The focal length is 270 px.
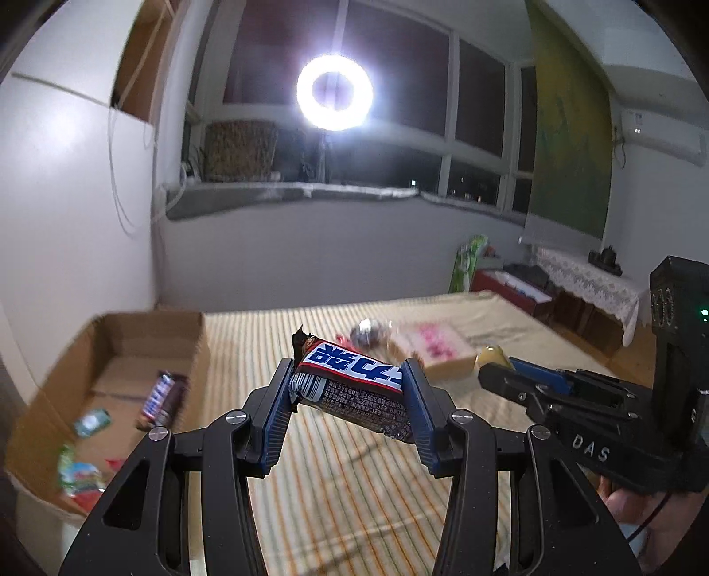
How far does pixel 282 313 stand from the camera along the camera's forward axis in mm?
426

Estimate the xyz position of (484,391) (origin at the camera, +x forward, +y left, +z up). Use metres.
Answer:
(0.289, -0.163, -0.116)

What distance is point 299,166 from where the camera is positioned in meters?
1.353

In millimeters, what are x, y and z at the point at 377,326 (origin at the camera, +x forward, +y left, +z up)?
(376, -38, -43)

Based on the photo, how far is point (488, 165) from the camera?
177.6 cm

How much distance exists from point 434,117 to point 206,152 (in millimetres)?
1454

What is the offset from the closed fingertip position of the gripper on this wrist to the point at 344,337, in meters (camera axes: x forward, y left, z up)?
(0.245, 0.008, -0.024)

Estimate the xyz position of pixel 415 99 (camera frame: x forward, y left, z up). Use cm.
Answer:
(142.8, -43.3, 128.9)

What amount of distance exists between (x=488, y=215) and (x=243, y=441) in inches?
47.63

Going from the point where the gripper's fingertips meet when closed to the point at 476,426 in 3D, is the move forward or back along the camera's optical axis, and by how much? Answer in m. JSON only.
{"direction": "back", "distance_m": 0.065}

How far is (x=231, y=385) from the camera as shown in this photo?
0.267 m

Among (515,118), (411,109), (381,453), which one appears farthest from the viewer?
(515,118)

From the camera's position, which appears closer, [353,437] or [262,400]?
[262,400]

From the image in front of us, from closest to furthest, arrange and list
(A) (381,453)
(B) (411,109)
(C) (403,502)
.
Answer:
(C) (403,502) < (A) (381,453) < (B) (411,109)

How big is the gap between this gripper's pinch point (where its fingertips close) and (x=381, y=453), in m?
0.134

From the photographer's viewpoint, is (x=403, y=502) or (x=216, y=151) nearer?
(x=403, y=502)

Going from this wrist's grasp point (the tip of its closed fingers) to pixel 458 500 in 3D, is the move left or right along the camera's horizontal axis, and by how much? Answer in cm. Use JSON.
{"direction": "right", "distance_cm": 2.3}

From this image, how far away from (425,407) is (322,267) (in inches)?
31.80

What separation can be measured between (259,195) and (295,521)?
29.74 inches

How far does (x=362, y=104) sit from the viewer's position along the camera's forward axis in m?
0.768

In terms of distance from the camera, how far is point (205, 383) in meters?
0.251

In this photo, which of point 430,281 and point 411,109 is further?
point 411,109

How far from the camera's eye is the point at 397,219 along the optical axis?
897 millimetres

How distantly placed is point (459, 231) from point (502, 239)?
283 millimetres

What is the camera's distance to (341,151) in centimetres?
143.5

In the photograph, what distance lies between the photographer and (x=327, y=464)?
0.641ft

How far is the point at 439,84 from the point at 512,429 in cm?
205.7
